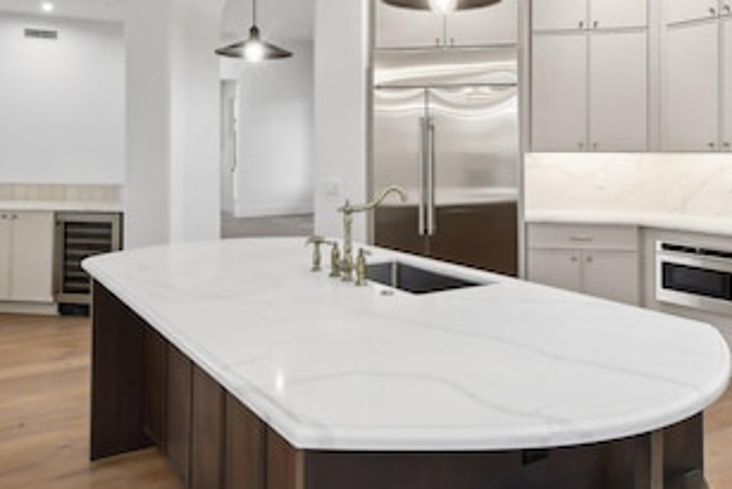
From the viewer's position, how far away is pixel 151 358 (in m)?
3.14

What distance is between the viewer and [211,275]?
2.64 m

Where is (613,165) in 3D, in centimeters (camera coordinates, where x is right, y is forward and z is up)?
(189, 500, 61)

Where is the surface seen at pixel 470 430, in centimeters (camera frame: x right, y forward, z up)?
(18, 121, -31)

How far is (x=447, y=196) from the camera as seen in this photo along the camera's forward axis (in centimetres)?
463

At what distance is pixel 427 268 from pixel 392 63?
90.8 inches

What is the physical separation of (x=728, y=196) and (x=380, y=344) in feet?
12.3

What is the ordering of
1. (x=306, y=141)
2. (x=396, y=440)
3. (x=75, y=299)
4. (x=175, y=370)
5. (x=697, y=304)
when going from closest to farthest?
(x=396, y=440) → (x=175, y=370) → (x=697, y=304) → (x=75, y=299) → (x=306, y=141)

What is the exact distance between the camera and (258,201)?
11110 mm

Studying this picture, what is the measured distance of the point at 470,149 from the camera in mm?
4557

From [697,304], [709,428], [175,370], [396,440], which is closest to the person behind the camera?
[396,440]

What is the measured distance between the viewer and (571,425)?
1.22 meters

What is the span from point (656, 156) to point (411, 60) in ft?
6.45

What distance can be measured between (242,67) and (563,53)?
22.0 ft

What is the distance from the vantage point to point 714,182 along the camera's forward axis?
458 centimetres

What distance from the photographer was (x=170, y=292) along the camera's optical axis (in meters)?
2.37

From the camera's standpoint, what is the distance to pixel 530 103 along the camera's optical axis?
4755mm

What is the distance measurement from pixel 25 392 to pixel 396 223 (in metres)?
2.42

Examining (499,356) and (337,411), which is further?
(499,356)

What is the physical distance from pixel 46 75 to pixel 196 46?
347cm

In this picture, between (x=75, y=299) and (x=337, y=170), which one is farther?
(x=75, y=299)

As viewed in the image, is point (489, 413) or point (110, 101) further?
point (110, 101)

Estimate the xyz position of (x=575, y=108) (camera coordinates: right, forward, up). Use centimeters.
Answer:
(151, 468, 98)
